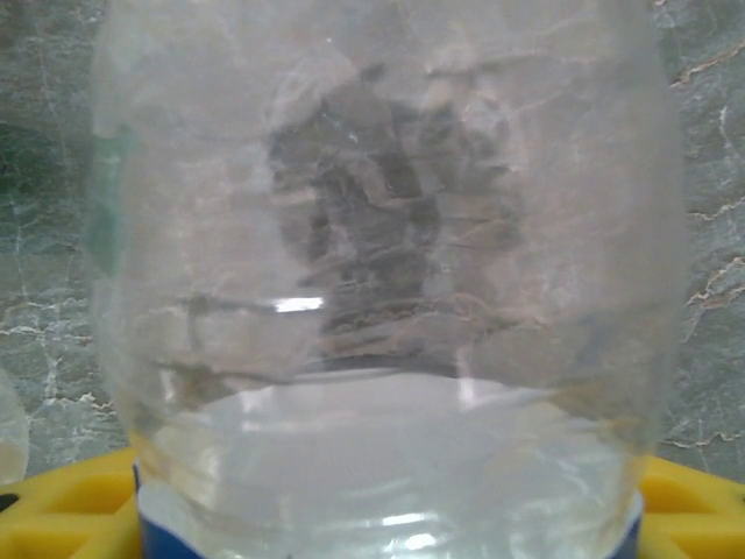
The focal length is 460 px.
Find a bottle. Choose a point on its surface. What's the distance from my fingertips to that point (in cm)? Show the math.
Where the fingertips would meet: at (379, 446), depth ≈ 9.3 cm
Bottle: at (387, 239), depth ≈ 8.7 cm
Ahead = object depth − fingertip depth = 8.7 − 9.3 = -0.6 cm
Right of the fingertips ≈ 0.2 cm
Down from the fingertips ≈ -4.2 cm
Distance = √(ahead² + right² + down²) = √((-0.6)² + 0.2² + (-4.2)²) = 4.2 cm
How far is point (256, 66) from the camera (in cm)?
8.2
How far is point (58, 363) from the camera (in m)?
0.09
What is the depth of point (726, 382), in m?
0.09
